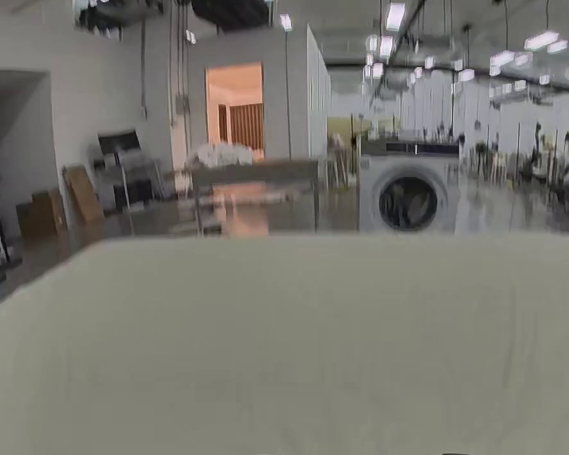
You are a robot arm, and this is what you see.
Q1. Is it the surface at (x=544, y=214) or the surface at (x=514, y=294) that's closer to the camera? Reply in plain English.
A1. The surface at (x=514, y=294) is nearer the lens.

Q2. Estimate how far from the lens the surface at (x=444, y=240) is. Measure in cm. Reply in plain English.
A2. Depth: 94.3 cm.

Q3. Measure the straight-line distance from the surface at (x=444, y=240) to the surface at (x=115, y=435). Measure in cm. Reply in plain English.
A3. Roughly 90.5 cm.

